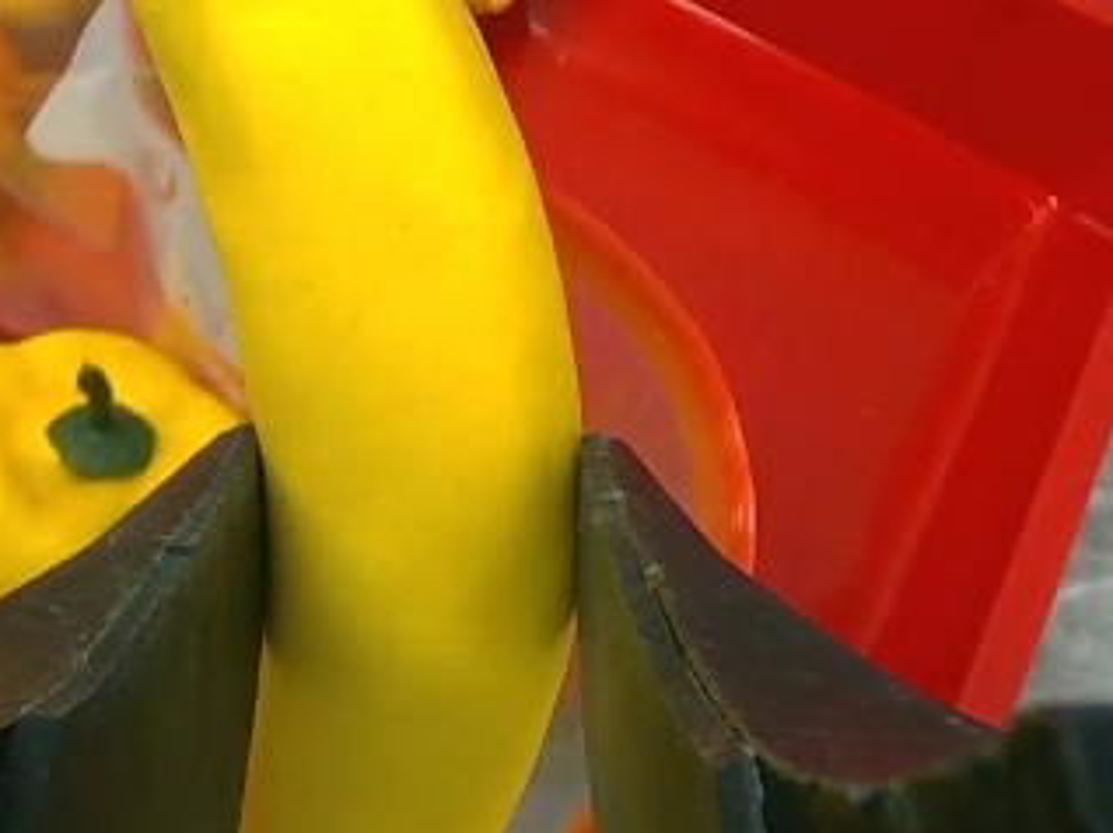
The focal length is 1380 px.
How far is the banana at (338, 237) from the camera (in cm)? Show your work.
Real size ≈ 3.2 cm
Endpoints: (217, 257), (541, 204)
Apparent size = √((541 − 217)² + (257 − 204)²) = 328 px
Distance = focal length × real size ÷ apparent size = 1380 × 3.2 ÷ 328 = 13.5 cm
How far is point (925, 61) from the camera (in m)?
0.48
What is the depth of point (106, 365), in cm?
28.2
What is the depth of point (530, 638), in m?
0.14
